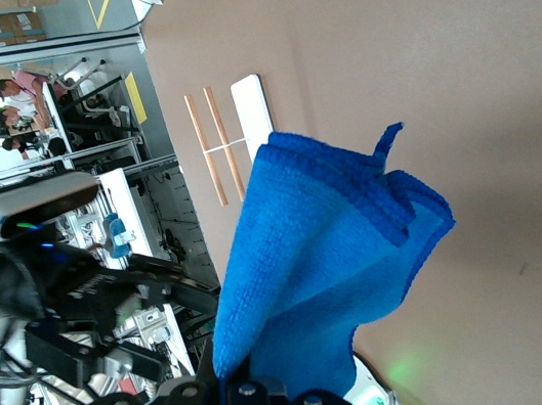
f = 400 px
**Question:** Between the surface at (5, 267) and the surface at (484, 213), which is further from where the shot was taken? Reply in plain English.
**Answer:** Between the surface at (484, 213) and the surface at (5, 267), the one lying at greater depth is the surface at (484, 213).

